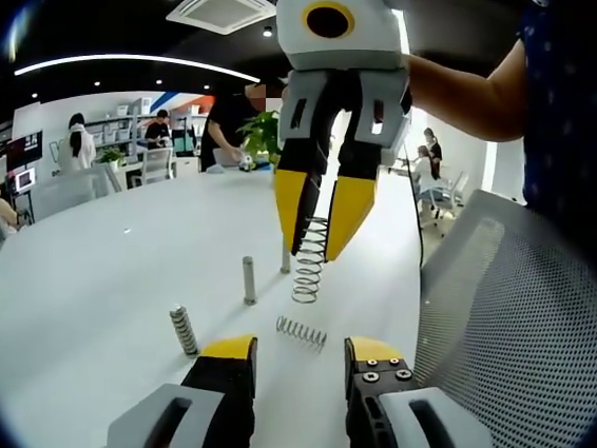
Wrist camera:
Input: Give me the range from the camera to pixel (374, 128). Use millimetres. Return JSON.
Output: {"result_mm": 117}
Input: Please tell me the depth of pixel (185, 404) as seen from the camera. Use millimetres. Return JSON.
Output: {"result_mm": 47}
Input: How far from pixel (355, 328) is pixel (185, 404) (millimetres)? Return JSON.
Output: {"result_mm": 199}
